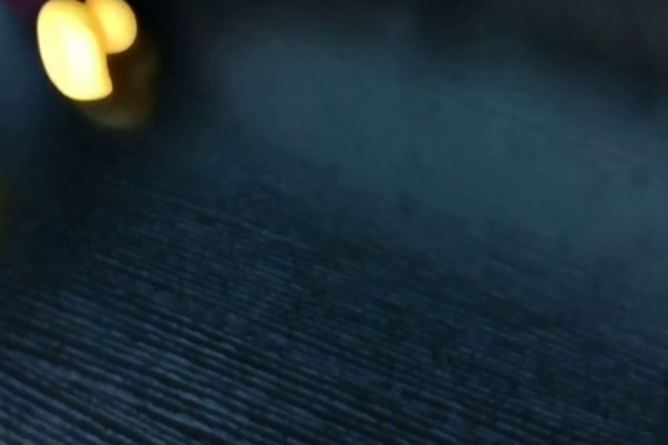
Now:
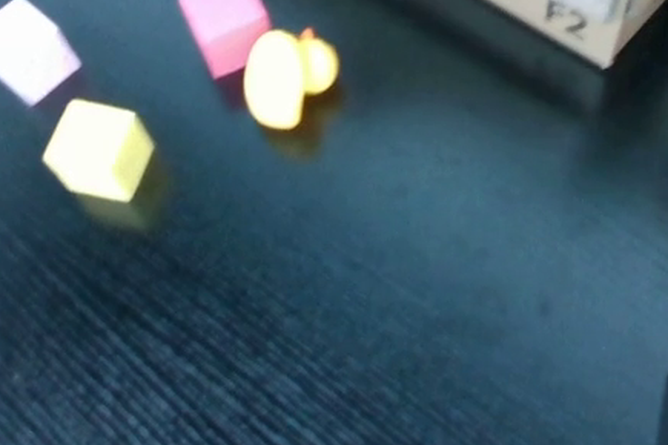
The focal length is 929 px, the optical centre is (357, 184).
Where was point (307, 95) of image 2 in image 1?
[111, 56]
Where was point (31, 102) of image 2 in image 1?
out of view
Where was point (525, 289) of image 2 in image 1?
[384, 193]
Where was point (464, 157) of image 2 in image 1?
[291, 76]
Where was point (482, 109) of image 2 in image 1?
[298, 20]
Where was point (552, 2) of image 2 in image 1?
out of view
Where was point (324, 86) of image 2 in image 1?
[127, 42]
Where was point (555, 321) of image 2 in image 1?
[420, 217]
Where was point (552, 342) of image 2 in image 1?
[421, 239]
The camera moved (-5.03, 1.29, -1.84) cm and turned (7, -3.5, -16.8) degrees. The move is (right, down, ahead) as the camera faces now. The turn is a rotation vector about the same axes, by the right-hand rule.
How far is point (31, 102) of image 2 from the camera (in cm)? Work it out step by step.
Same point in image 1: out of view, so can't triangulate
Depth ≈ 51.7 cm
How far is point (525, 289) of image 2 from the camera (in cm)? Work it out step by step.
Same point in image 1: (384, 193)
Lens distortion: small
With the camera's turn undone = (384, 193) rotated by (-7, 3.5, 16.8) degrees = (420, 322)
Parallax in x = 420 - 525 = -105 px
Pixels from centre = 420 - 357 = 63 px
Depth = (focal length · move right - pixels from centre · move ahead) / parallax = (929 · (-5.03) - 63 · (-1.84)) / (-105) = (-4672.87 - (-115.92)) / (-105) = -4556.95 / (-105) = 43.4 cm
